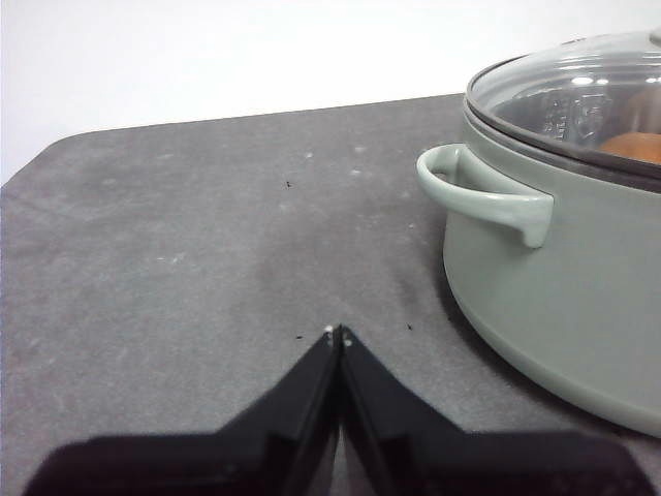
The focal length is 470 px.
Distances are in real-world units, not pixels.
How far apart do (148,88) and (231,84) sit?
12.1 cm

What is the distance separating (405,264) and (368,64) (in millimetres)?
469

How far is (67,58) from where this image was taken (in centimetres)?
65.8

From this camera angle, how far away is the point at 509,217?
0.196m

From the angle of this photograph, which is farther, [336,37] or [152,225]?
[336,37]

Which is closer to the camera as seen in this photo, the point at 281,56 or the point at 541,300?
the point at 541,300

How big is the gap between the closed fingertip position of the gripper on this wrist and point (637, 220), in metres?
0.123

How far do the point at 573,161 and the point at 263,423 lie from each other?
0.160 metres

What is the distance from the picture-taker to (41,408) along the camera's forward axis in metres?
0.275

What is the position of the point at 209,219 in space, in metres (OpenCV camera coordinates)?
(-0.125, -0.028, 0.456)

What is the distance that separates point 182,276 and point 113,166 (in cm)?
29.0

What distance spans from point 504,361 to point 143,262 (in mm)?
294

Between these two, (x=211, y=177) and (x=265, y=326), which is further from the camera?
(x=211, y=177)

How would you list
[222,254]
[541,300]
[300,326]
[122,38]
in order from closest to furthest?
1. [541,300]
2. [300,326]
3. [222,254]
4. [122,38]

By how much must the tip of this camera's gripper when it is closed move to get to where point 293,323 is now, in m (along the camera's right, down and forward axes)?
(-0.030, 0.025, 0.189)

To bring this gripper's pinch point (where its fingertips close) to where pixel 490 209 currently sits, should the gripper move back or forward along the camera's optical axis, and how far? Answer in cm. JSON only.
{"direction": "forward", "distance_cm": 6.3}

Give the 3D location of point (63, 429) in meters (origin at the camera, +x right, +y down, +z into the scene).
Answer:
(-0.153, 0.101, 0.262)

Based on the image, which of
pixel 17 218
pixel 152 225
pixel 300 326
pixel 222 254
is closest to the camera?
pixel 300 326

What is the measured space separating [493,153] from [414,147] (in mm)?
369

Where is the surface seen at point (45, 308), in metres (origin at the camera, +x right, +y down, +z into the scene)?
(-0.219, 0.045, 0.353)

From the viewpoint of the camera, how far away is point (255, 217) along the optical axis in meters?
0.454

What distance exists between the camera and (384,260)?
37.7cm

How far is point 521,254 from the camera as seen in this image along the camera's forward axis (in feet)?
0.701

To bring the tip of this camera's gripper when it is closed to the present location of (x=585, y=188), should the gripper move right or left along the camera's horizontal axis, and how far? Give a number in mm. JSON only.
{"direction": "right", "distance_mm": 96}

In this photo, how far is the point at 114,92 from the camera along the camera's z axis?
0.691m

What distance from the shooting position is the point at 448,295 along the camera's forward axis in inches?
13.26

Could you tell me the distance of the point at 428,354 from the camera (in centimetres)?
29.0
